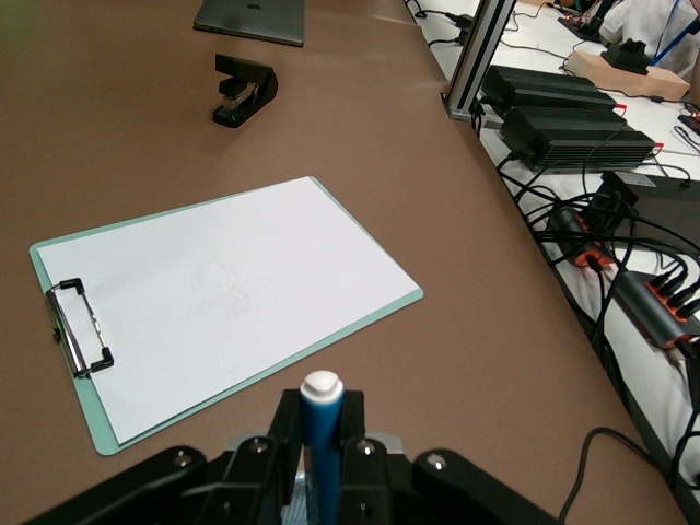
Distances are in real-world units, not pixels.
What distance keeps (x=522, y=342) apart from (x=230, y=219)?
0.331 m

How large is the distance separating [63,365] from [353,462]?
29.9cm

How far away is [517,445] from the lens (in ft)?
1.133

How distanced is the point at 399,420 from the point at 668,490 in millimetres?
230

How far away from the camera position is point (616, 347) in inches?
18.07

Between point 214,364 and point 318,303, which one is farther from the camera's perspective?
point 318,303

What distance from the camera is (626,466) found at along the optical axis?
0.352 m

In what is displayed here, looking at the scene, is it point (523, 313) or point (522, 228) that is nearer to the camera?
point (523, 313)

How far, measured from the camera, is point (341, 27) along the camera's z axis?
3.211 feet

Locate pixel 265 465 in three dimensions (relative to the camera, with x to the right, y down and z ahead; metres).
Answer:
(-0.023, 0.053, 0.110)

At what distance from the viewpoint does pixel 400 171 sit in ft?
1.965

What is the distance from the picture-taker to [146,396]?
0.309 m

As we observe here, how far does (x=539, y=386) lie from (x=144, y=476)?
0.370m

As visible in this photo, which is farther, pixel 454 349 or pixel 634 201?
pixel 634 201

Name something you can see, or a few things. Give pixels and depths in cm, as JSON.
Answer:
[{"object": "blue marker", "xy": [322, 436], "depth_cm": 14.2}]

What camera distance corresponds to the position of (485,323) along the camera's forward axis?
0.432 m

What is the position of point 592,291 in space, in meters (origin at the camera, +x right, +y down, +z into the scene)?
(0.293, 0.033, 0.514)

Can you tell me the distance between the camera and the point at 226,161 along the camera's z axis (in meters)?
0.532
